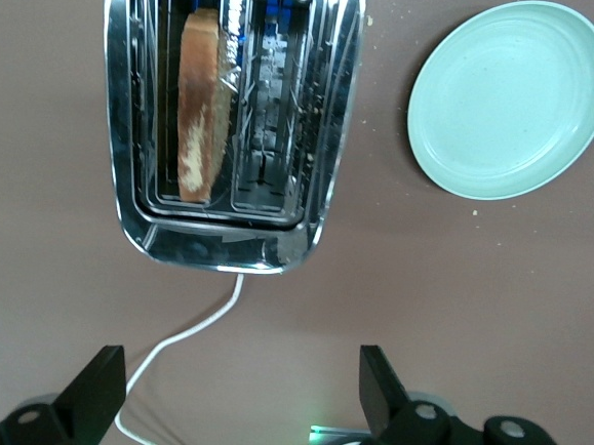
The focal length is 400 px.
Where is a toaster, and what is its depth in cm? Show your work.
Location: (235, 106)
Edges: (107, 113), (349, 113)
Size in the image = 349 - 107 = 242 px
Real size ≈ 15.3 cm
Distance from the camera = focal length × real size / size in the image = 400 × 15.3 / 242 = 25.3 cm
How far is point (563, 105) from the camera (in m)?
0.410
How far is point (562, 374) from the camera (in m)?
0.574
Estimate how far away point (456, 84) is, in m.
0.406
